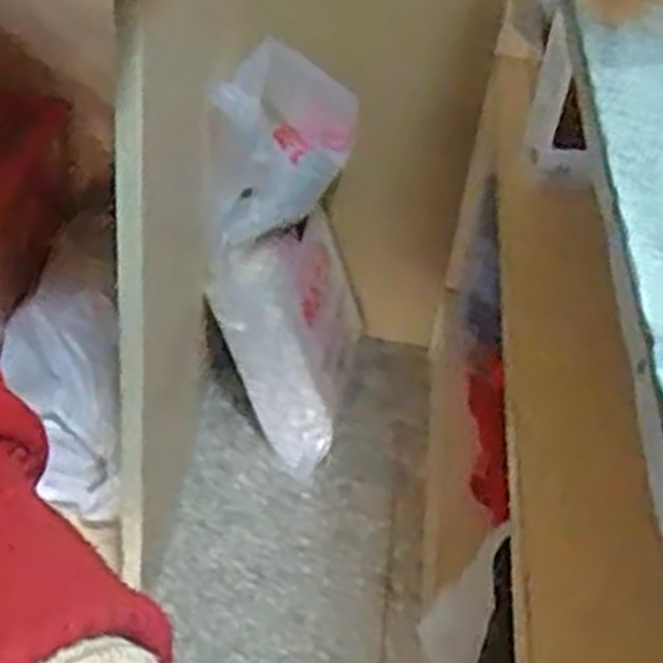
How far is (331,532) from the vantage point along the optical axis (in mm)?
1264

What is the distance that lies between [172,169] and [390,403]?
0.583 metres

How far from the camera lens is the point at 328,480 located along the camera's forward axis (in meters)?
1.343

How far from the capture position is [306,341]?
1.223m

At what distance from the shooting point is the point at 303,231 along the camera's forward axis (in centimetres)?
120.2

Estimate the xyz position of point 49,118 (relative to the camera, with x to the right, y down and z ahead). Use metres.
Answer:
(-0.358, -0.271, 1.279)

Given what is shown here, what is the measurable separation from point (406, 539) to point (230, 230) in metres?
0.427

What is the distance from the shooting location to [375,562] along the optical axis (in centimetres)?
124.0

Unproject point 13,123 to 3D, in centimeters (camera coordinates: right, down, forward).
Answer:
(-40.7, -26.7, 128.9)

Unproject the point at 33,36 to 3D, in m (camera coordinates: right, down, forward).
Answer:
(-0.354, -0.349, 1.180)

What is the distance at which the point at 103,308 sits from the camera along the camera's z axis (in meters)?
1.139

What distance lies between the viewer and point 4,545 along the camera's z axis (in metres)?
0.310

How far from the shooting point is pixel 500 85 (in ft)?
3.450

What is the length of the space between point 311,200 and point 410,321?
325mm

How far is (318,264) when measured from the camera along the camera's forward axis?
127.2 cm
